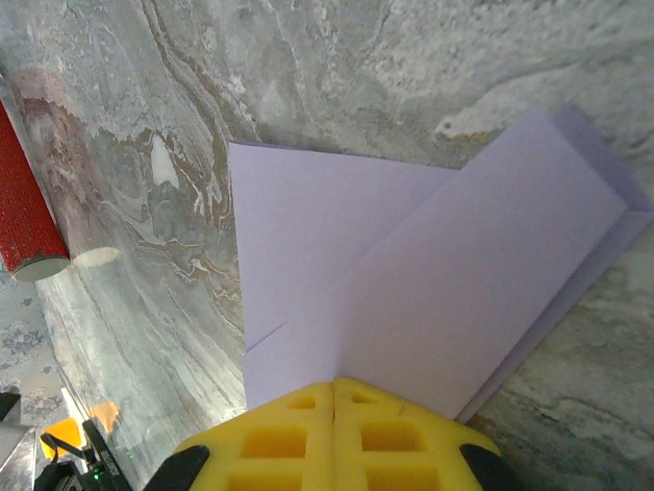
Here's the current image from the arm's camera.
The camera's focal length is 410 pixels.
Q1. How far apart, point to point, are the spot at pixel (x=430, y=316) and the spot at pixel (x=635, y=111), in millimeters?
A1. about 41 millimeters

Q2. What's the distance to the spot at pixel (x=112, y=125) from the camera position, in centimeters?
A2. about 16.9 centimeters

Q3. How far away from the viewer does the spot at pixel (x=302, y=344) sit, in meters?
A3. about 0.101 meters

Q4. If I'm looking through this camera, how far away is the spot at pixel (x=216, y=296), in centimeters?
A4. about 13.3 centimeters

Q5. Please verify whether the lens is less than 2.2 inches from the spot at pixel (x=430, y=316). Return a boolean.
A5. false

